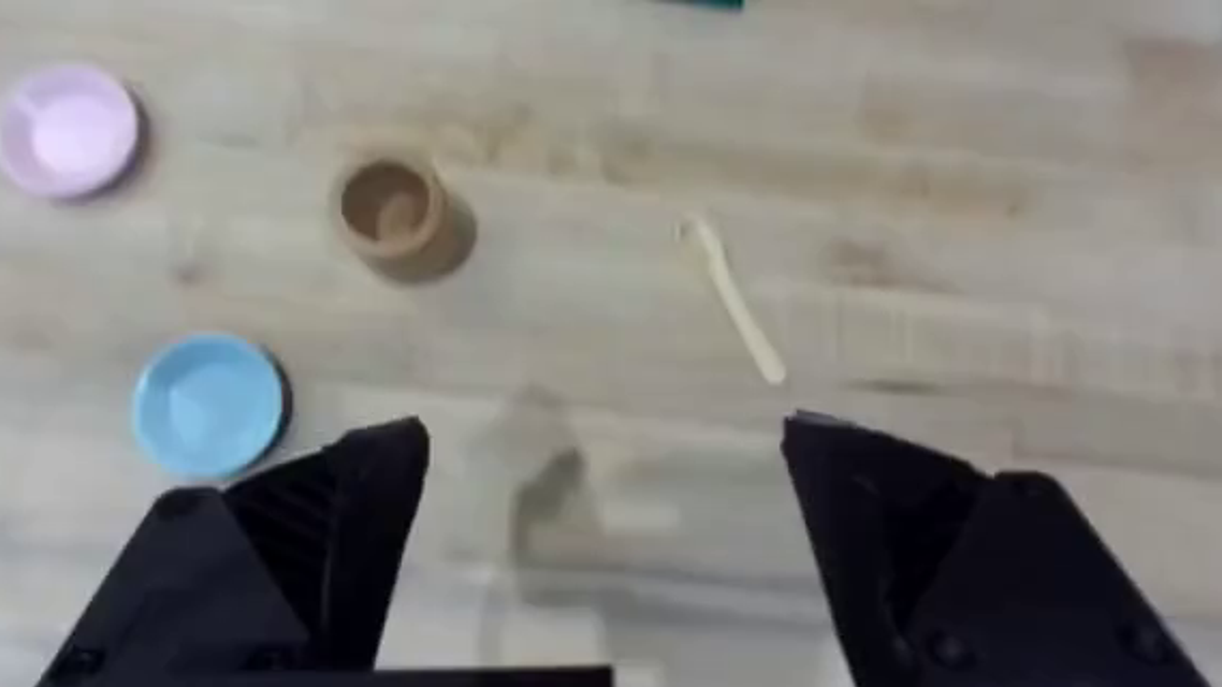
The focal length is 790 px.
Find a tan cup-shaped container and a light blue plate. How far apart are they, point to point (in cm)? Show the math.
Tan cup-shaped container: pixel (391, 209), depth ≈ 43.7 cm
Light blue plate: pixel (209, 402), depth ≈ 42.8 cm
Gap across the image ≈ 14.5 cm
Depth gap = 43.7 - 42.8 = 0.9 cm
Total distance = √(gap across the image² + depth gap²) = √(14.5² + 0.9²) = 14.5 cm
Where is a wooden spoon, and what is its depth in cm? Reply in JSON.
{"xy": [733, 301], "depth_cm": 44.7}
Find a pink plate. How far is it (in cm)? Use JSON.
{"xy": [67, 129], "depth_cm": 44.8}
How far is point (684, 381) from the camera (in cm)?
44.4
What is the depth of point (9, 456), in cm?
42.4
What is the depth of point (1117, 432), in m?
0.45
